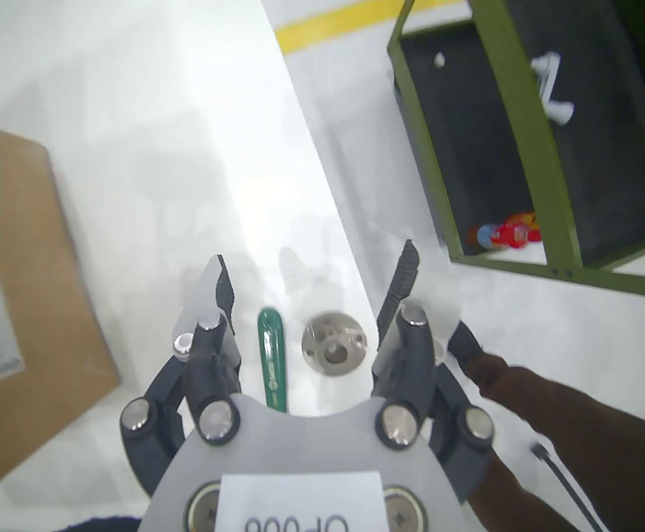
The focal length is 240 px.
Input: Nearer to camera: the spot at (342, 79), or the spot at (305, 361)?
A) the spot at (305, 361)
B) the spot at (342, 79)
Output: A)
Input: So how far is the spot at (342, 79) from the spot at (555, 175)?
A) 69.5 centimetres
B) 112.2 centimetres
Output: A)
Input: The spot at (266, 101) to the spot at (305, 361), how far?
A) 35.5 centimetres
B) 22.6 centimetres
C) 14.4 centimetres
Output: B)
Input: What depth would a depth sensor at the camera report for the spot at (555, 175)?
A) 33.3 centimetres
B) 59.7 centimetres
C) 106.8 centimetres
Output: A)
